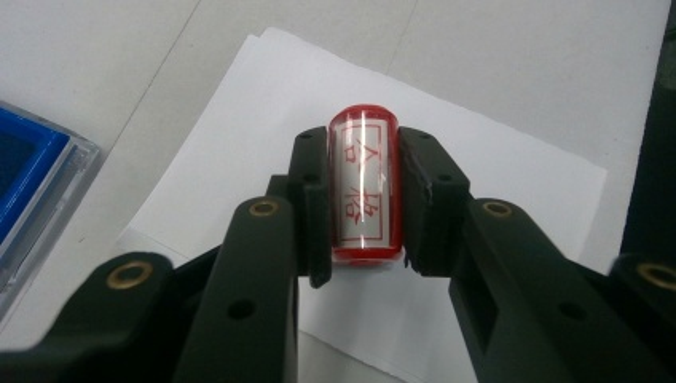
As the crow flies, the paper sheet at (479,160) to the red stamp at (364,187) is 6.4 cm.
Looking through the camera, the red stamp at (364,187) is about 10.0 cm away.
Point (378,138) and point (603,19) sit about 13.6 cm from each other.
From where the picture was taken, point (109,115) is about 14.3 cm away.
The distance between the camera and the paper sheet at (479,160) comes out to 13.9 cm.
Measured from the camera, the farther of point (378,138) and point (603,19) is point (603,19).
